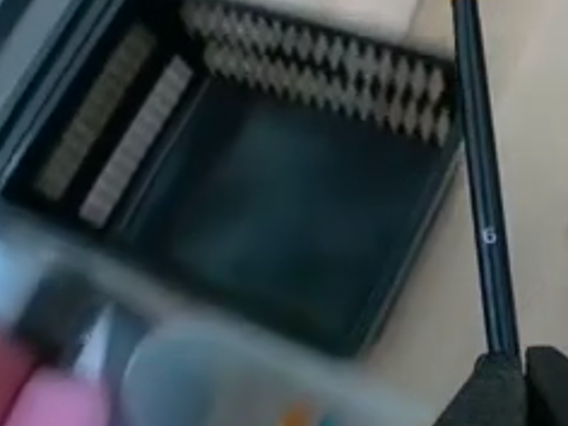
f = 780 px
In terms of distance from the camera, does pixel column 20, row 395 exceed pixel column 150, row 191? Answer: No.
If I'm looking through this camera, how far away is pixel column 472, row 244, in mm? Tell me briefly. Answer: Relative to the camera, pixel column 472, row 244 sits at a depth of 288 millimetres.
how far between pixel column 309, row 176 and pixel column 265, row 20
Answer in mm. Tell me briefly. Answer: Measured in 3D, the distance from pixel column 309, row 176 to pixel column 265, row 20 is 63 millimetres.
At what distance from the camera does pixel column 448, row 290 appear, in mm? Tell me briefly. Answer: The depth of pixel column 448, row 290 is 284 millimetres.
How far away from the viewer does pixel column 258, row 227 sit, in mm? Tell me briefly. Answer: From where the picture was taken, pixel column 258, row 227 is about 322 millimetres away.
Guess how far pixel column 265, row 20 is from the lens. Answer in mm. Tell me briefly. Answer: The distance between the lens and pixel column 265, row 20 is 302 millimetres.
